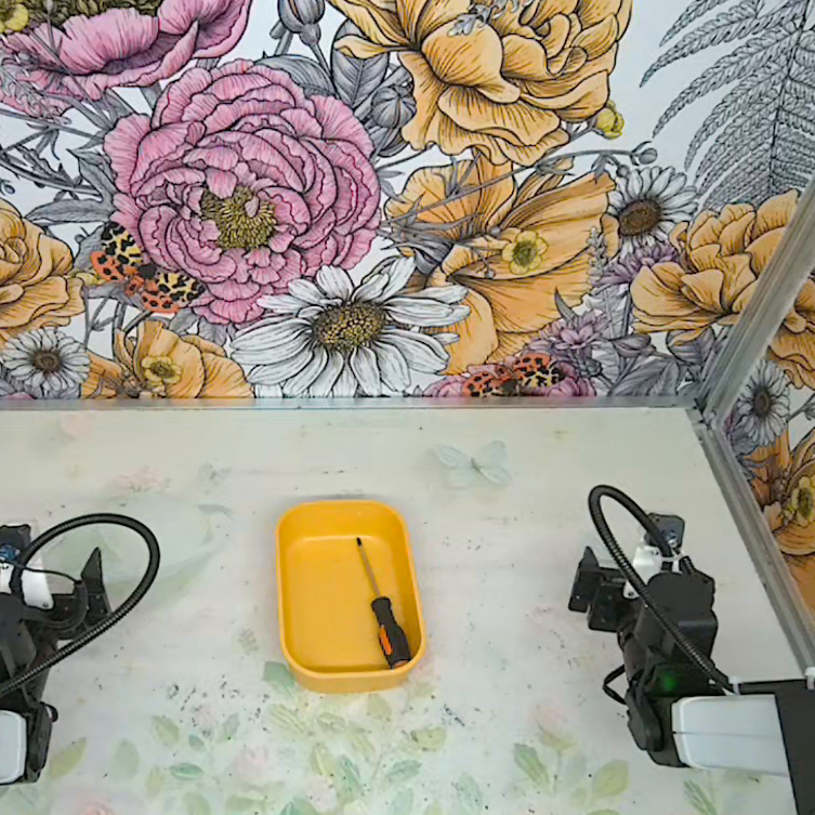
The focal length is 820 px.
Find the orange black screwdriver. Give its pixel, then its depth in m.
(396, 653), 0.949 m
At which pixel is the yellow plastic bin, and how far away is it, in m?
(328, 631), 0.984 m
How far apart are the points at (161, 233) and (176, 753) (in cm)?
63.7
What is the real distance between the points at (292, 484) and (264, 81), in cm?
50.3
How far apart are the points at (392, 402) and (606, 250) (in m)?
0.375
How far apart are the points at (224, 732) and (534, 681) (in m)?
0.361
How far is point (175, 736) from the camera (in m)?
0.910
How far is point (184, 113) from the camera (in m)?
0.939
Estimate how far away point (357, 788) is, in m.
0.873
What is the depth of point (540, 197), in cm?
102.1
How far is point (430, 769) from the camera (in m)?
0.893
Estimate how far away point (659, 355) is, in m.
1.227
